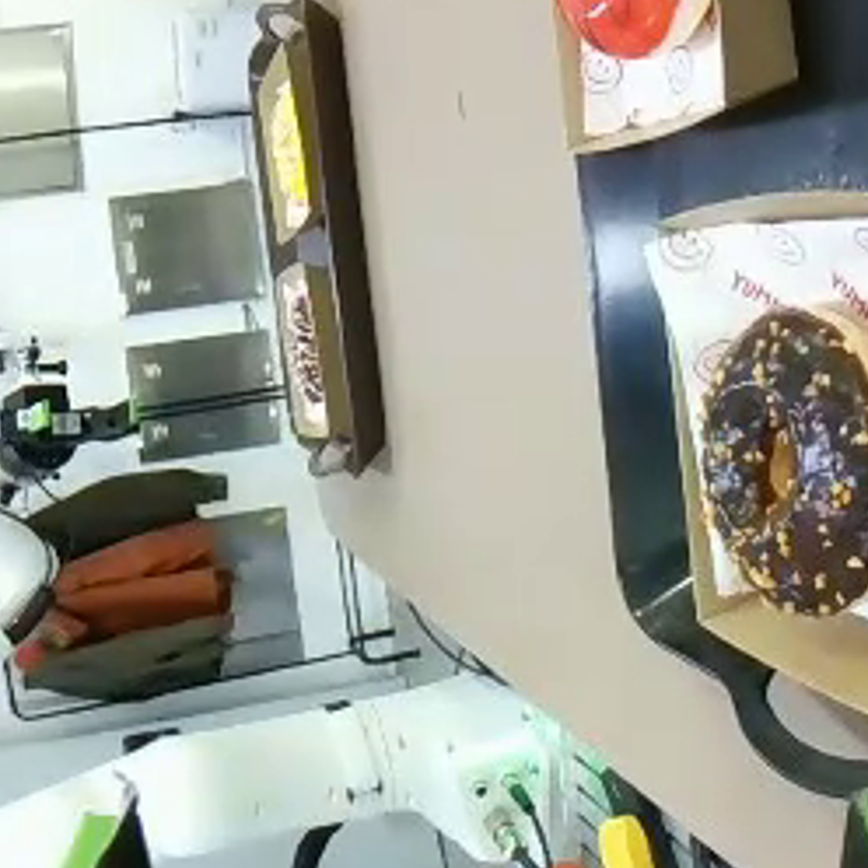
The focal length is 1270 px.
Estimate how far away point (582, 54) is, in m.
0.471
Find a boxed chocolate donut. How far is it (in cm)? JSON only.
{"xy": [820, 309], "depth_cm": 34.8}
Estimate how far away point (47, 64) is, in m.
4.228
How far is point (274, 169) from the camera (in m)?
1.072
